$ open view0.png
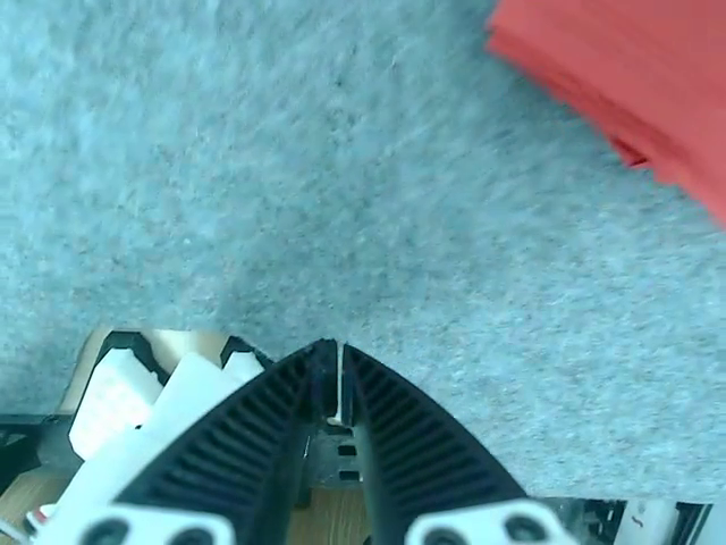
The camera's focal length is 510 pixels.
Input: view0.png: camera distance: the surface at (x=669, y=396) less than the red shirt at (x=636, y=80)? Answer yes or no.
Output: no
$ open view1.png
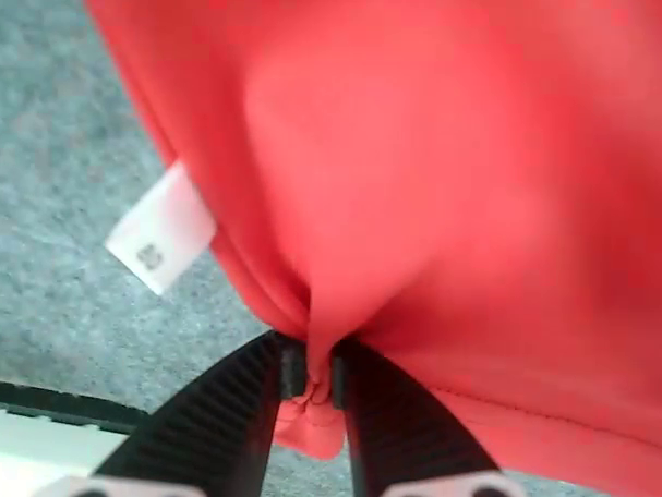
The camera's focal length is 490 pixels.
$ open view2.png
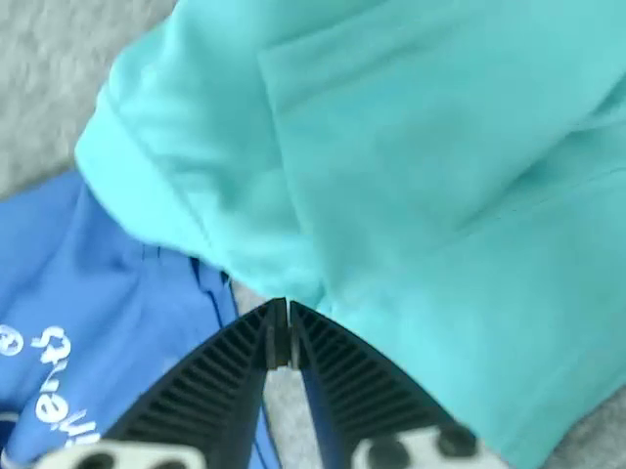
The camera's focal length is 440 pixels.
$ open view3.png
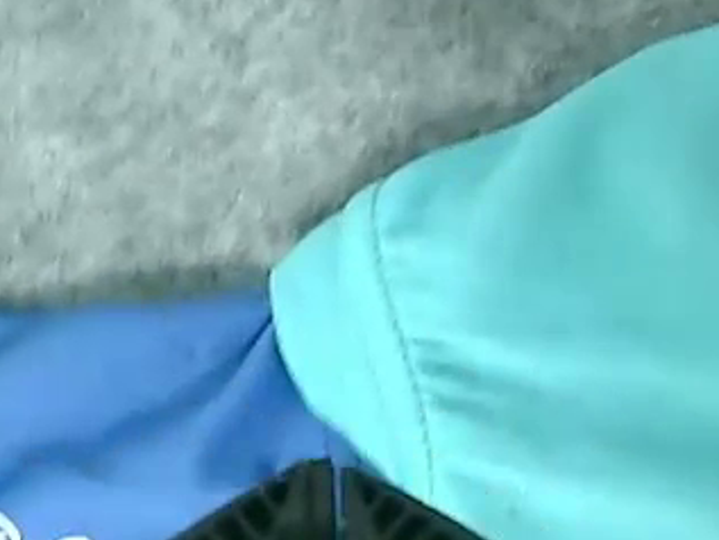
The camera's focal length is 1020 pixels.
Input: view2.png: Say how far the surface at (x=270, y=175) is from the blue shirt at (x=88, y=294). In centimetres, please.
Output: about 8.3 centimeters
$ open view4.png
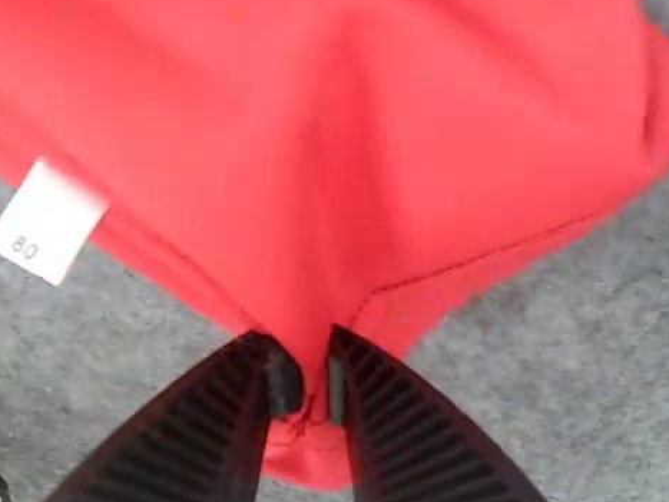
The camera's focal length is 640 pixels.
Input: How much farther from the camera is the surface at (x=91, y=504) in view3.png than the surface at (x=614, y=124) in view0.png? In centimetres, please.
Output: 6.5 centimeters
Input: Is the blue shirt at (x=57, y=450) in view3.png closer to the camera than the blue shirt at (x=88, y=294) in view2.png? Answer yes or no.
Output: no
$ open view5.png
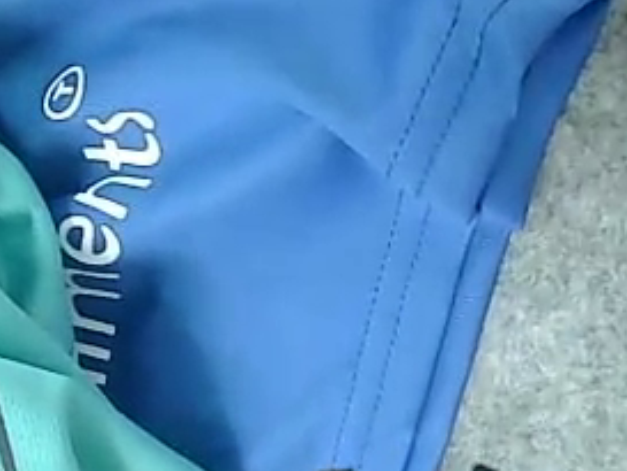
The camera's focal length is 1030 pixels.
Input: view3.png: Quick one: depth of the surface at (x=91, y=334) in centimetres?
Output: about 20.9 centimeters
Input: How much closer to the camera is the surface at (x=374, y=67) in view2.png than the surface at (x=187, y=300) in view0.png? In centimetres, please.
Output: 6.4 centimeters
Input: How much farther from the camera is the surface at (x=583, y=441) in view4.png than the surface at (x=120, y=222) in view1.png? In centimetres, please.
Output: 11.3 centimeters
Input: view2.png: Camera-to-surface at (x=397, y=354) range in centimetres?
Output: about 17.8 centimeters
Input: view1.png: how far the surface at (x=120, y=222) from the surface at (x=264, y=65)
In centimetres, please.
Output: about 4.6 centimeters
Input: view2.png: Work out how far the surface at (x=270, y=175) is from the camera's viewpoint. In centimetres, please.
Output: about 16.5 centimeters
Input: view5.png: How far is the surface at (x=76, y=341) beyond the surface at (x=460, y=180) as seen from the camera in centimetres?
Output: about 4.9 centimeters
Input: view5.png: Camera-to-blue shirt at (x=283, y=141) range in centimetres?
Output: about 21.0 centimeters
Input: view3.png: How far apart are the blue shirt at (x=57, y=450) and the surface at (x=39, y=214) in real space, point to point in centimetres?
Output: about 5.0 centimeters
